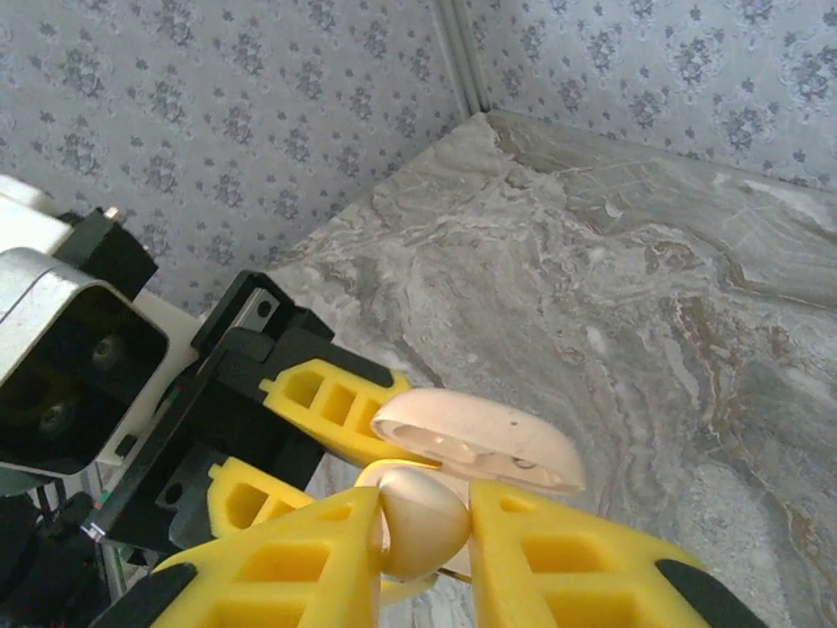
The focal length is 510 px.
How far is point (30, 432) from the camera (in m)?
0.13
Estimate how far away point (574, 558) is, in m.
0.07
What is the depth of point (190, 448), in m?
0.17
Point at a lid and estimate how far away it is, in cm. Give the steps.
Position in the image: (480, 438)
Opposite edges: (379, 412), (581, 467)
Span in the image = sqrt((581 - 379)^2 + (467 - 412)^2) = 209 px
True span: about 5.0 cm
Depth = focal length * true span / span in the image = 510 * 5.0 / 209 = 12.2 cm
